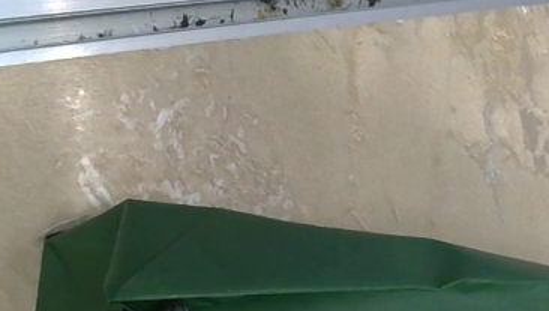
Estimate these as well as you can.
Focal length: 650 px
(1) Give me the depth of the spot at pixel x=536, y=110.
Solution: 0.306 metres.
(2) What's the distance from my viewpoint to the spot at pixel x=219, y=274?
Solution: 0.164 metres.
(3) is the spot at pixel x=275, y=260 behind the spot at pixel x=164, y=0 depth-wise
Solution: No.
